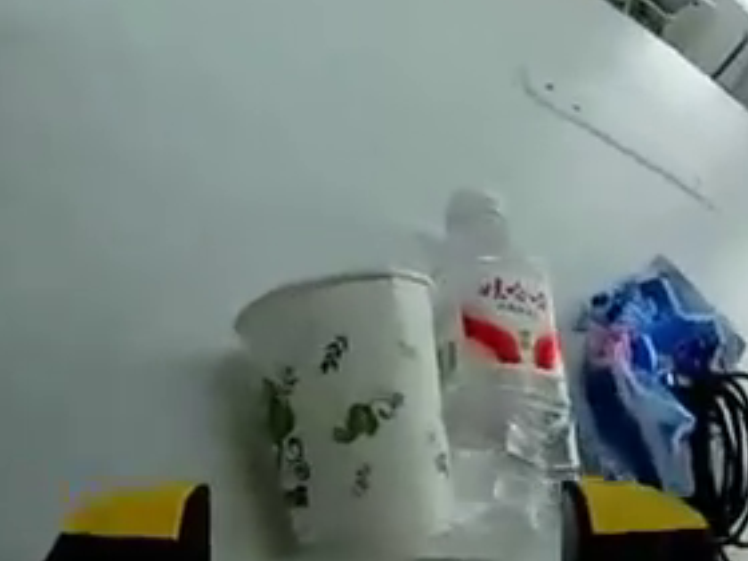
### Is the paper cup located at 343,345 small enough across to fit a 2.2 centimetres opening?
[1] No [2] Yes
1

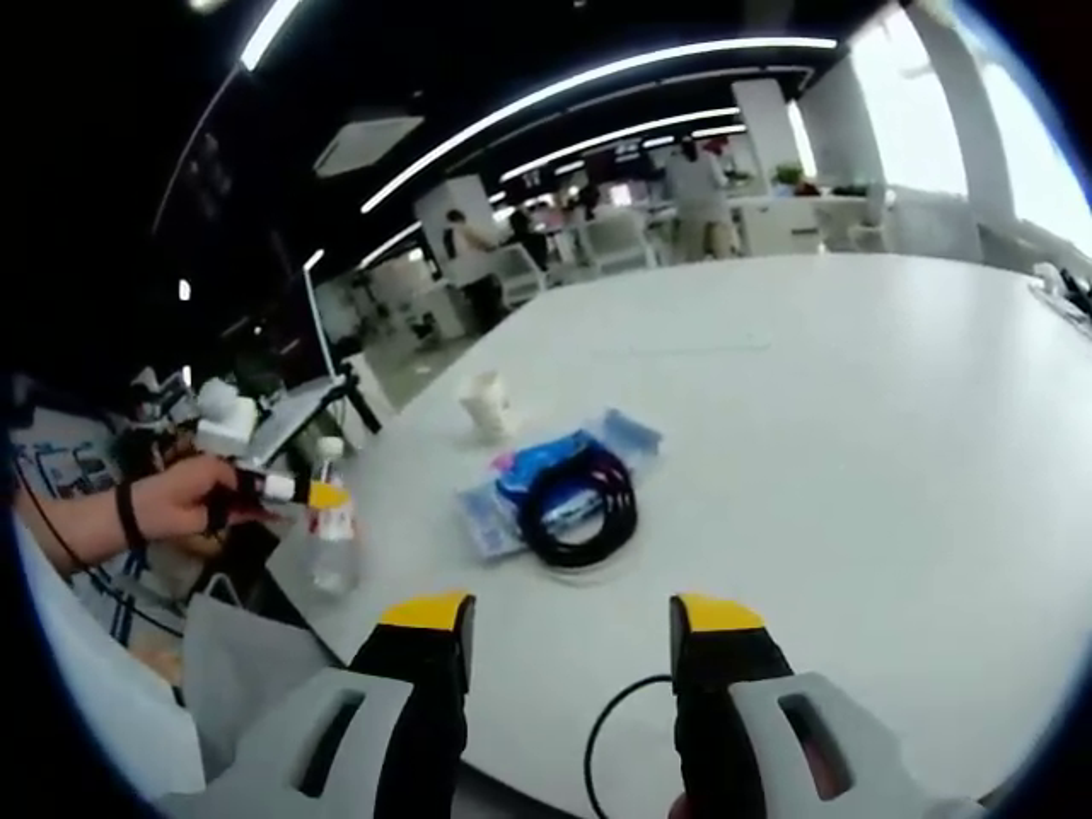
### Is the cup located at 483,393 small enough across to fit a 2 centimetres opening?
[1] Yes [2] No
2

